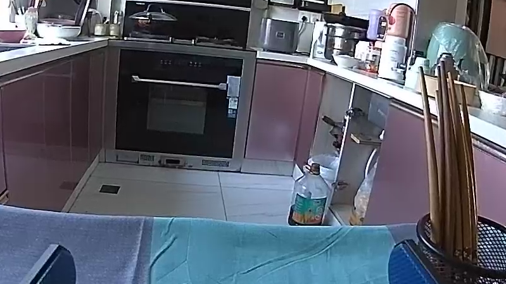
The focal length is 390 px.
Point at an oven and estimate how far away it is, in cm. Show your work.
Position in the image: (183, 100)
Edge pixels: (115, 99), (248, 112)
Span in pixels = sqrt((248 - 115)^2 + (112 - 99)^2) = 134 px
True span ≈ 84.8 cm
Distance from the camera = focal length * true span / span in pixels = 390 * 84.8 / 134 = 246.8 cm
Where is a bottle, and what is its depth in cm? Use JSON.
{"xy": [309, 197], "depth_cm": 189.9}
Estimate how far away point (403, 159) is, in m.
1.31
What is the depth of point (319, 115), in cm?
225.5
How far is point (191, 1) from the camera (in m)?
2.63
